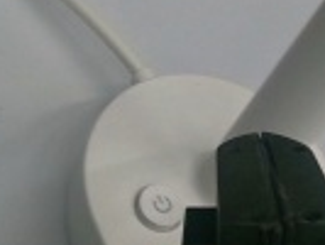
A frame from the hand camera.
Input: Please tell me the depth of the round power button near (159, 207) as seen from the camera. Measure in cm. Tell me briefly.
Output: In this image, the depth of the round power button near (159, 207) is roughly 16.5 centimetres.
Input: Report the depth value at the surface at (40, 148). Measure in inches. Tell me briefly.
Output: The distance between the lens and the surface at (40, 148) is 8.0 inches.
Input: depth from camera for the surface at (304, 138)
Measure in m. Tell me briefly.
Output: The z-distance from the camera to the surface at (304, 138) is 0.136 metres.
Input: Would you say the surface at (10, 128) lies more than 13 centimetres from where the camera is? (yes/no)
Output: yes
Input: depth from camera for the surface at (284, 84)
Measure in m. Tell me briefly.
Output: The camera is separated from the surface at (284, 84) by 0.136 metres.
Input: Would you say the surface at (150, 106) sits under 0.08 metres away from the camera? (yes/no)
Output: no
